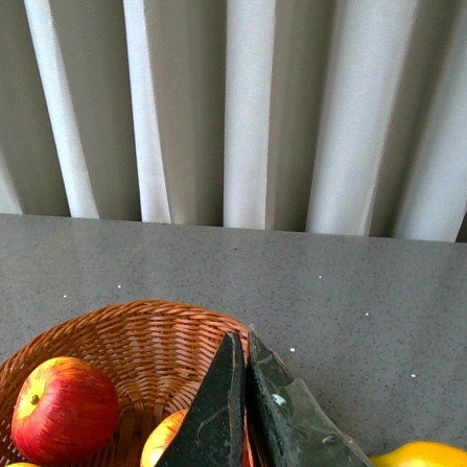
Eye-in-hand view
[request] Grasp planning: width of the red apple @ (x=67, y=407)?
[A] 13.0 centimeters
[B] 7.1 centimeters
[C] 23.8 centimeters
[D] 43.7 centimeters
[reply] [B]
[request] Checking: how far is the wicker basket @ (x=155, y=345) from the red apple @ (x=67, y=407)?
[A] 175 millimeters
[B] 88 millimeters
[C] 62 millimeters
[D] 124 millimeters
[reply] [D]
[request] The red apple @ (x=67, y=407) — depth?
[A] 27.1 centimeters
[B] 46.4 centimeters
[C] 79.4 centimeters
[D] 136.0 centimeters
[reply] [A]
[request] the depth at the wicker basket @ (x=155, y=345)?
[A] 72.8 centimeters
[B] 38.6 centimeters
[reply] [B]
